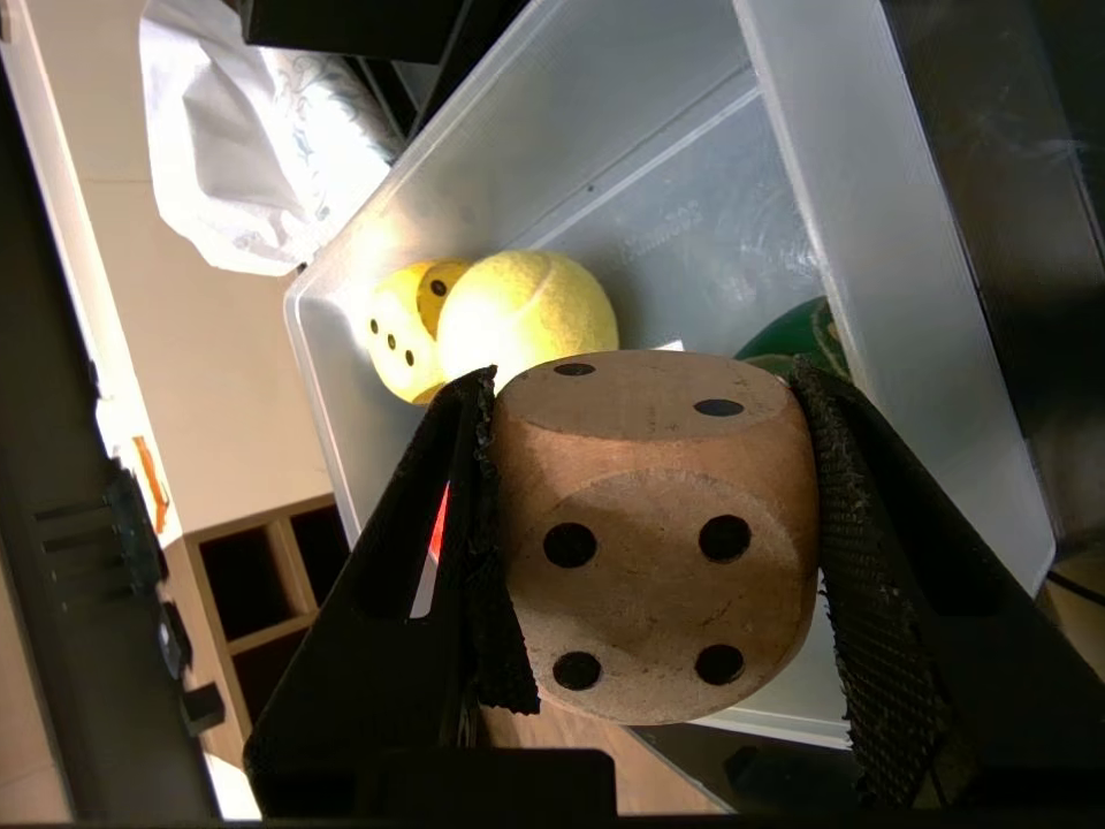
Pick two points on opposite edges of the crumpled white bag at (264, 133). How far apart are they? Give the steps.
True size: about 10.1 cm
Opposite edges: (148, 144), (381, 124)
Size in the image = sqrt((381 - 148)^2 + (144 - 124)^2) = 234 px
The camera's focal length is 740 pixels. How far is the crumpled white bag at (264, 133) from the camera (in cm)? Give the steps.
Distance = focal length * true size / size in the image = 740 * 10.1 / 234 = 31.9 cm
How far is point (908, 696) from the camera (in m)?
0.07
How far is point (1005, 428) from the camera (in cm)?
17.6
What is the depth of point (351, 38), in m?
0.27
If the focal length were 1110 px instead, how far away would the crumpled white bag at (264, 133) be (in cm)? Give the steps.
Distance = focal length * true size / size in the image = 1110 * 10.1 / 234 = 47.9 cm
